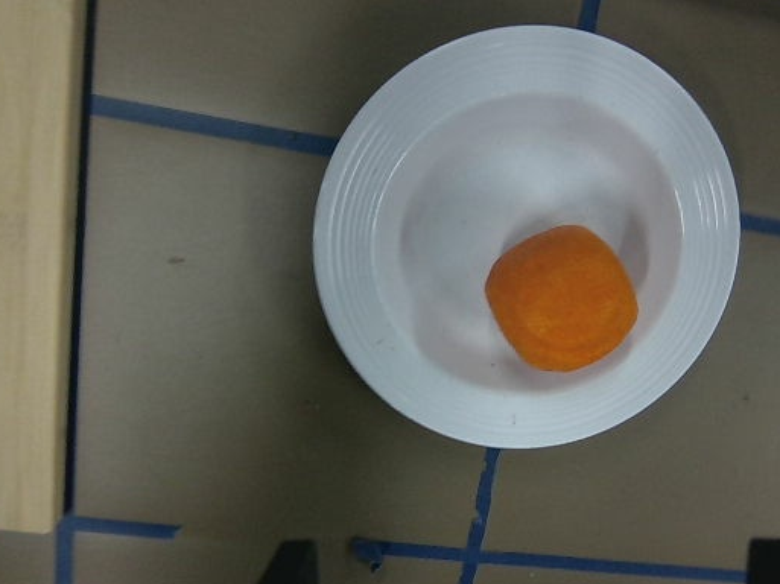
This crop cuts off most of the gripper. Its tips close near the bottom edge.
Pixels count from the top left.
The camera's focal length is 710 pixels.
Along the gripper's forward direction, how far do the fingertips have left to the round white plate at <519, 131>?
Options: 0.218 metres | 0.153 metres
0.218 metres
